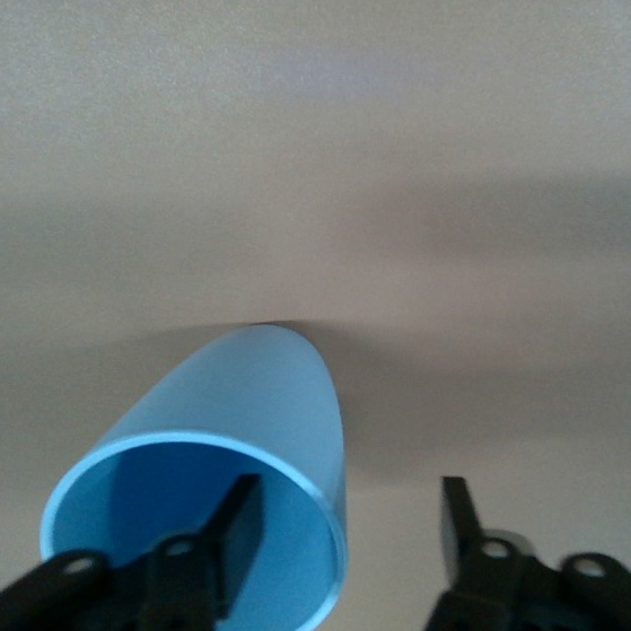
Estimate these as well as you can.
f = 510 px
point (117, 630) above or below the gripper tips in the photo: Below.
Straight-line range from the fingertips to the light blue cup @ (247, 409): 5 cm.
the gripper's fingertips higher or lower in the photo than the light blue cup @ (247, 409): Lower.
